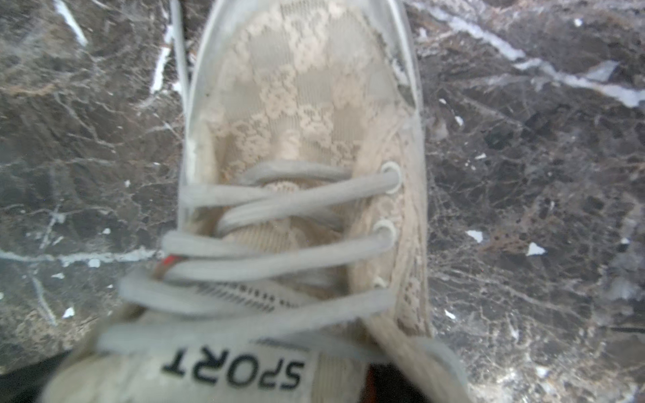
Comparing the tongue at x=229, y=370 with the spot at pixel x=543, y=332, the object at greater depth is the spot at pixel x=543, y=332.
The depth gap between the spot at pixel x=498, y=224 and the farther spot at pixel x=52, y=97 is 28 mm.
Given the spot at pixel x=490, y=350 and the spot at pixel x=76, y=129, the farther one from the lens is the spot at pixel x=76, y=129.
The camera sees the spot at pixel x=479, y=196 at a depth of 114 mm.
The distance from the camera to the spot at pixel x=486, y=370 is 116 mm.
